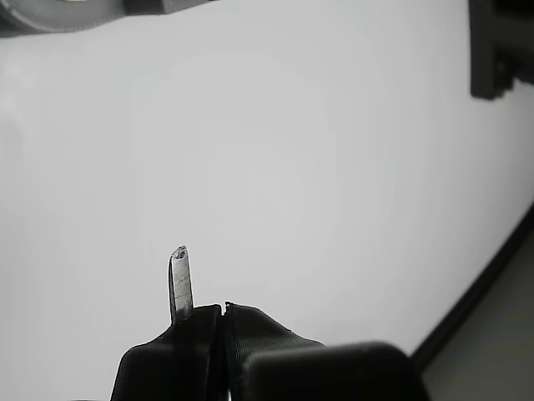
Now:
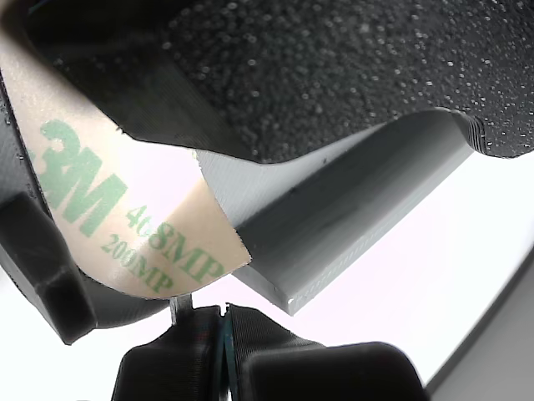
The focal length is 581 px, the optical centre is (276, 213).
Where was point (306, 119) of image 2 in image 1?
out of view
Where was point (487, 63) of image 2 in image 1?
out of view
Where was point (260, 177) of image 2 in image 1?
out of view
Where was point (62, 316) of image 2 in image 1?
out of view
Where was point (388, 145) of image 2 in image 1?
out of view
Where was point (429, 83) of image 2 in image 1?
out of view
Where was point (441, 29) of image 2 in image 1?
out of view
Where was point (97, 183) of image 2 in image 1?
out of view
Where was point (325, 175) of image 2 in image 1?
out of view
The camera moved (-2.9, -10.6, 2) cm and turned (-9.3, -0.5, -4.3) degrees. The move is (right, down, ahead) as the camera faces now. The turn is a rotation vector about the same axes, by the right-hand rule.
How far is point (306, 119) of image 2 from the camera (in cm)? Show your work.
Match in image 1: out of view, so can't triangulate
Depth by eye ≈ 6.8 cm
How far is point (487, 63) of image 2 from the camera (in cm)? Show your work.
Match in image 1: out of view, so can't triangulate
Depth by eye ≈ 6.6 cm
